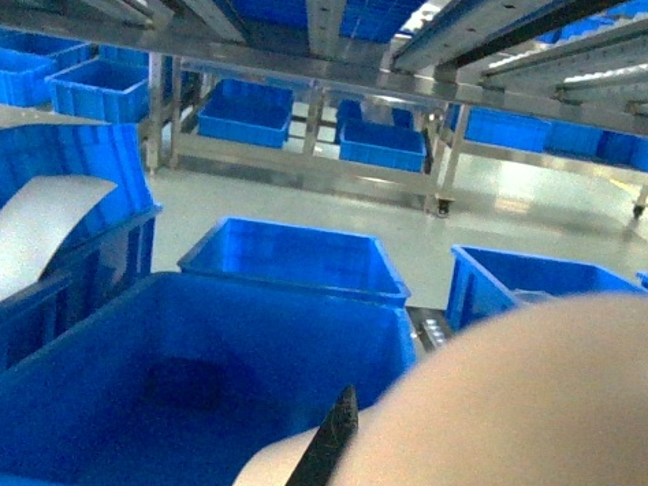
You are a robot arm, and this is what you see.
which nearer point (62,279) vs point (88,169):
point (62,279)
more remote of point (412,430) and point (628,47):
point (628,47)
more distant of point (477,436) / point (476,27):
point (476,27)
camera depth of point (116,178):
89.1 cm
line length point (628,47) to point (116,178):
72.8 cm
